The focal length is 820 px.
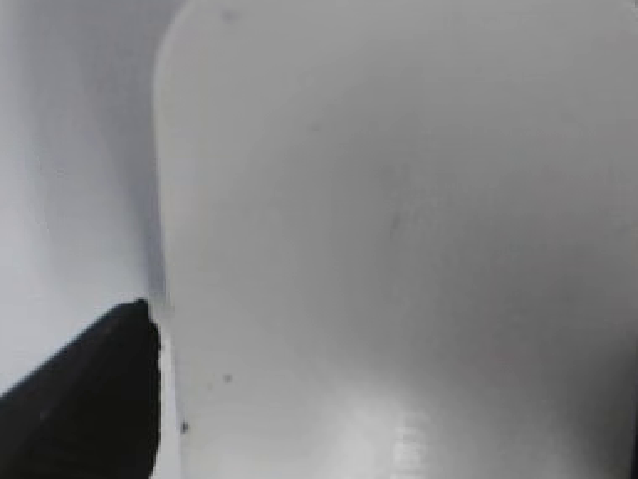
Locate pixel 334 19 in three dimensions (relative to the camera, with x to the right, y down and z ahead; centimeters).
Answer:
(0.2, -2.5, 9.4)

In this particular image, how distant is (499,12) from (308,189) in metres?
0.03

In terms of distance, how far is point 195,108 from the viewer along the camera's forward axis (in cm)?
9.8

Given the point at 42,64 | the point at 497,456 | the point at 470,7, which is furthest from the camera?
the point at 42,64

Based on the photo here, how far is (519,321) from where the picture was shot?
106 mm

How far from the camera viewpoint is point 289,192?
0.10 metres

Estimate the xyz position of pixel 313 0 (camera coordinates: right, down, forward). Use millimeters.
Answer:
(-1, -27, 93)

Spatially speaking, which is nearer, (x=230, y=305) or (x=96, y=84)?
(x=230, y=305)

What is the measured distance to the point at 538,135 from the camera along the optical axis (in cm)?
9.7

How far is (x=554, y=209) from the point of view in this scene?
0.329 feet

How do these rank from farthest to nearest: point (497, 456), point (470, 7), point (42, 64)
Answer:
point (42, 64)
point (497, 456)
point (470, 7)

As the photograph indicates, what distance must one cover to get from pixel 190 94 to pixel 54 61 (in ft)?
0.16

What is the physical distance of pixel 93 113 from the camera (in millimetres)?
139

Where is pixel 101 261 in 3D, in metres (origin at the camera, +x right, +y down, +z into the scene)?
(-0.038, 0.004, 0.151)

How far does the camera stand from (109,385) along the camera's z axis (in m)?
0.10

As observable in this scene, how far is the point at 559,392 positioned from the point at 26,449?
2.56 inches

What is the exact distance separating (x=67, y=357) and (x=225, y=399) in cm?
2.1

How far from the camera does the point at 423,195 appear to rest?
0.10 metres

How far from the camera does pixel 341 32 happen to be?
0.309ft

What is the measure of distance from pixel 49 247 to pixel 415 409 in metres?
0.07

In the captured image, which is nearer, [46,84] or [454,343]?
[454,343]

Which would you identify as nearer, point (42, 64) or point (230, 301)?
point (230, 301)

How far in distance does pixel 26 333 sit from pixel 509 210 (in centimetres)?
9.8
